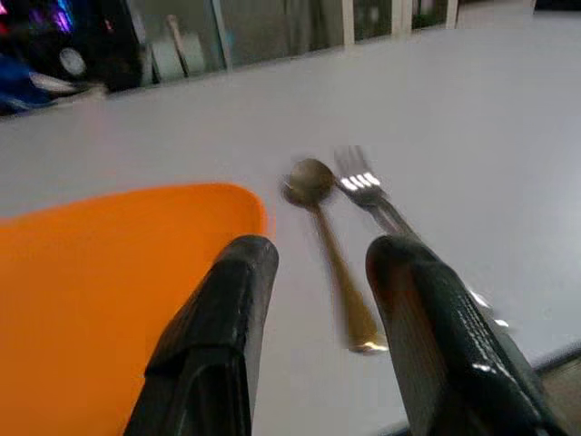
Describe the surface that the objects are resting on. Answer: A smooth white tabletop
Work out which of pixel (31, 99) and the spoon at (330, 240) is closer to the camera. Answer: Comparing how far pixel (31, 99) and the spoon at (330, 240) are from the camera, the nearer is the spoon at (330, 240).
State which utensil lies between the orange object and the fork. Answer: A gold-coloured spoon lies between the orange object and the fork.
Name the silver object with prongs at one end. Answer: A fork
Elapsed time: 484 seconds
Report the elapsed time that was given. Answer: The elapsed time is 484 seconds.
